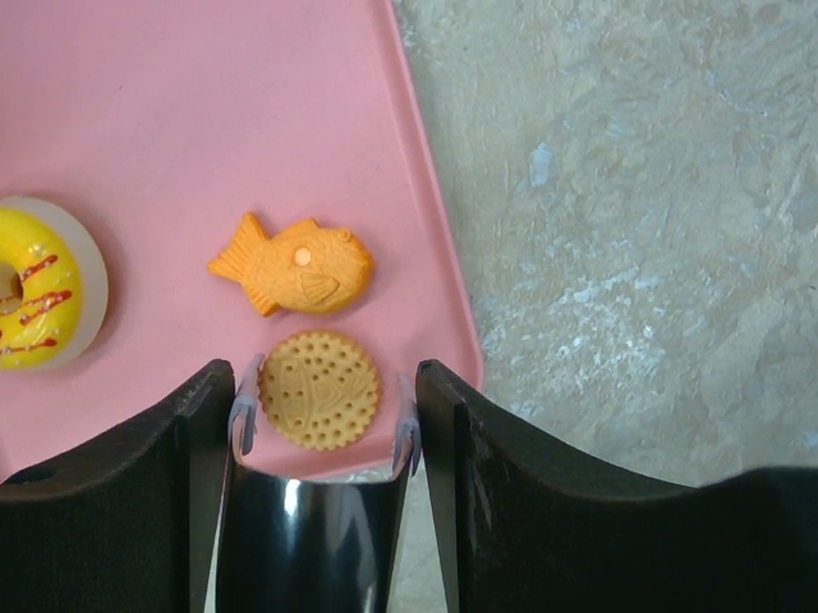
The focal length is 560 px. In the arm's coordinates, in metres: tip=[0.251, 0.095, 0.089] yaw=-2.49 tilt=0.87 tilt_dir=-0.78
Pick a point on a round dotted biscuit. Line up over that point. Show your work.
Round dotted biscuit: pixel (318, 383)
Where the gripper would land: (357, 345)
Offset right in the picture ≈ -0.014 m
Offset up in the picture ≈ -0.015 m
Picture right, in the arm's axes = (cos(yaw), sin(yaw)) = (cos(-2.49), sin(-2.49)) = (-0.795, -0.606)
Picture up, in the arm's axes = (-sin(yaw), cos(yaw)) = (0.606, -0.795)
Move = offset right × picture right + offset up × picture up = -0.014 × (-0.795, -0.606) + (-0.015) × (0.606, -0.795) = (0.002, 0.020) m
Goal = tip + move = (0.251, 0.095) + (0.002, 0.020) = (0.253, 0.115) m
Length of the move = √(0.002² + 0.020²) = 0.02010 m
Lined up before the move (within 0.02 m)? 0.02010 ≥ 0.02, so no
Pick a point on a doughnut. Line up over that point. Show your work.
Doughnut: pixel (7, 287)
Where the gripper would land: (357, 345)
Offset right in the picture ≈ -0.136 m
Offset up in the picture ≈ 0.022 m
Picture right, in the arm's axes = (cos(yaw), sin(yaw)) = (cos(-2.49), sin(-2.49)) = (-0.795, -0.606)
Picture up, in the arm's axes = (-sin(yaw), cos(yaw)) = (0.606, -0.795)
Move = offset right × picture right + offset up × picture up = -0.136 × (-0.795, -0.606) + 0.022 × (0.606, -0.795) = (0.121, 0.065) m
Goal = tip + move = (0.251, 0.095) + (0.121, 0.065) = (0.372, 0.160) m
Length of the move = √(0.121² + 0.065²) = 0.137 m
Lined up before the move (within 0.02 m)? 0.137 ≥ 0.02, so no
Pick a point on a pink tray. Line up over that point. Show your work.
Pink tray: pixel (162, 128)
Where the gripper would land: (357, 345)
Offset right in the picture ≈ -0.077 m
Offset up in the picture ≈ 0.087 m
Picture right, in the arm's axes = (cos(yaw), sin(yaw)) = (cos(-2.49), sin(-2.49)) = (-0.795, -0.606)
Picture up, in the arm's axes = (-sin(yaw), cos(yaw)) = (0.606, -0.795)
Move = offset right × picture right + offset up × picture up = -0.077 × (-0.795, -0.606) + 0.087 × (0.606, -0.795) = (0.114, -0.023) m
Goal = tip + move = (0.251, 0.095) + (0.114, -0.023) = (0.365, 0.072) m
Length of the move = √(0.114² + (-0.023)²) = 0.116 m
Lined up before the move (within 0.02 m)? 0.116 ≥ 0.02, so no
